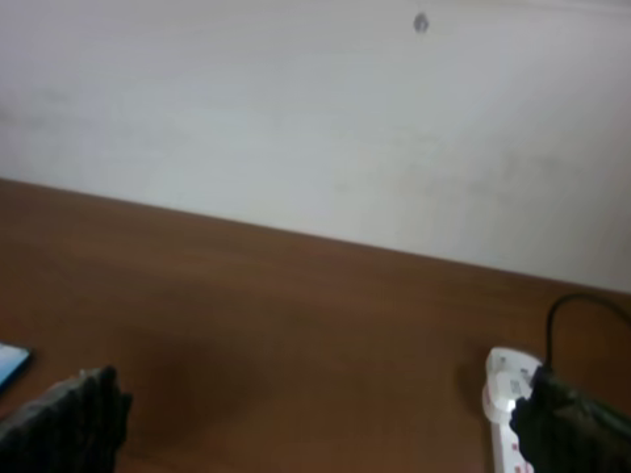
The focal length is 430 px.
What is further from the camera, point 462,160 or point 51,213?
point 51,213

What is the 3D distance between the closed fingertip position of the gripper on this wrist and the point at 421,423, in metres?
0.405

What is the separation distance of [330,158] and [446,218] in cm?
19.7

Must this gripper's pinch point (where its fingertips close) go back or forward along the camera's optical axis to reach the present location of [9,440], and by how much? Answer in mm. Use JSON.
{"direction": "back", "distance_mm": 31}

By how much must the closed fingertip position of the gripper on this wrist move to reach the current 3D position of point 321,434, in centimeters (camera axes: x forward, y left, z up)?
(33.9, -0.4, -16.7)

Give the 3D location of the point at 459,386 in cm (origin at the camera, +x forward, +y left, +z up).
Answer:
(48.9, -16.7, -17.4)

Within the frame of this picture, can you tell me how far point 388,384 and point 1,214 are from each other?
666mm

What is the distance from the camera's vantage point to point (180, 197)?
2.405 feet

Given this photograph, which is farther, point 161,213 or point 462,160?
point 161,213

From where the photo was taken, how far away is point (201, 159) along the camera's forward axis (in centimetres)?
68.0

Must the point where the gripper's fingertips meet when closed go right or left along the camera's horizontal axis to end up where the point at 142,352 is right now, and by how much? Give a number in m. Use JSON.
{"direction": "left", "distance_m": 0.203}

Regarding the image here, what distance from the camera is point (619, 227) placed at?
1.928 ft

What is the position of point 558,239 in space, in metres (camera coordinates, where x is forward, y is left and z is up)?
(0.620, -0.360, -0.005)

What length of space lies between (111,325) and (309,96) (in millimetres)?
391

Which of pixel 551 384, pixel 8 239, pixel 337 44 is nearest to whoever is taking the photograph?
pixel 551 384

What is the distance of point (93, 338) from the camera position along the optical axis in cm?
51.3

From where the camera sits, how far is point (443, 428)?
44.5 cm

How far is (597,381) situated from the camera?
0.505 metres

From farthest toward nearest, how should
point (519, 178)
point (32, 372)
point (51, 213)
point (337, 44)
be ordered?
point (51, 213) > point (519, 178) > point (337, 44) > point (32, 372)

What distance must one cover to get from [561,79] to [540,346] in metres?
0.334

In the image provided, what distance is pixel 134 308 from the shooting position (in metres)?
0.556

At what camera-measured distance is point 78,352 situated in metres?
0.496

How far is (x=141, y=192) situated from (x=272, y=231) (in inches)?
9.54

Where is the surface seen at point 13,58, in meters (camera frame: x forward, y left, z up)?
(0.652, 0.456, 0.270)

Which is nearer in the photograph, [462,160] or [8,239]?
[462,160]

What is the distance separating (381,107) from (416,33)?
9.9 cm

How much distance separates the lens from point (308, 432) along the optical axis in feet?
1.422
